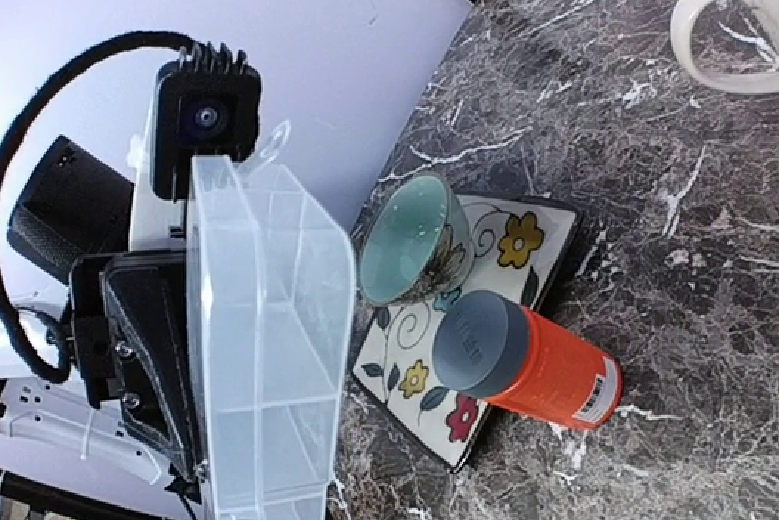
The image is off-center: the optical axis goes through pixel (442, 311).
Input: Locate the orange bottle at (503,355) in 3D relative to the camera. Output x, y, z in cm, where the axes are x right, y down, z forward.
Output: (2.7, 1.9, 22.3)
